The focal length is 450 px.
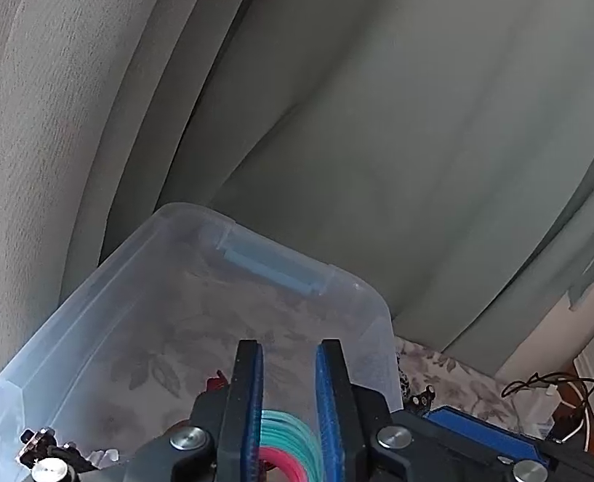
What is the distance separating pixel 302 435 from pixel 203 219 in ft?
0.725

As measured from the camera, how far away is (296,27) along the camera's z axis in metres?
0.464

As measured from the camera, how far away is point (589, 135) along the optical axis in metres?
0.462

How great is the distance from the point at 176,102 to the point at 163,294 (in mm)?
217

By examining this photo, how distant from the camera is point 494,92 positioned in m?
0.483

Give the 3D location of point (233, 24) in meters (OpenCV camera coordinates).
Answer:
(-0.071, -0.248, 0.465)

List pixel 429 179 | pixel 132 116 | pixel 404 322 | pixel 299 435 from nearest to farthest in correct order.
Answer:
pixel 299 435, pixel 132 116, pixel 429 179, pixel 404 322

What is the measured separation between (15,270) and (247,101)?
1.190ft

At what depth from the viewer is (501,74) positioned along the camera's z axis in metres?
0.470

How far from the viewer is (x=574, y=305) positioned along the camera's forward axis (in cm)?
53.7

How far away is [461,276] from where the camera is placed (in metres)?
0.579

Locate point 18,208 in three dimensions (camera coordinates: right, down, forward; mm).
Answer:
(-137, -16, 190)

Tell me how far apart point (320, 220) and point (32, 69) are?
0.438 m

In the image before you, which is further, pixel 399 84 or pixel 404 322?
pixel 404 322

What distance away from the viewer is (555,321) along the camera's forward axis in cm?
65.1

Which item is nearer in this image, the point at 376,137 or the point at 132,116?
the point at 132,116

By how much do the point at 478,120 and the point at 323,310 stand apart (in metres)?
0.303

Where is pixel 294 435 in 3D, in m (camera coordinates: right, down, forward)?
(-0.001, 0.099, 0.212)

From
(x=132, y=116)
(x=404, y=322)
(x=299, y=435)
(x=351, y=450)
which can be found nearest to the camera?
(x=351, y=450)

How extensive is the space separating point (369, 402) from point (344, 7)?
1.540ft

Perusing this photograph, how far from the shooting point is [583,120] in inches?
17.83

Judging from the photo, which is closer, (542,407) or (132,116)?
(132,116)

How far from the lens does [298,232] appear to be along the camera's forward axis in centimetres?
58.5
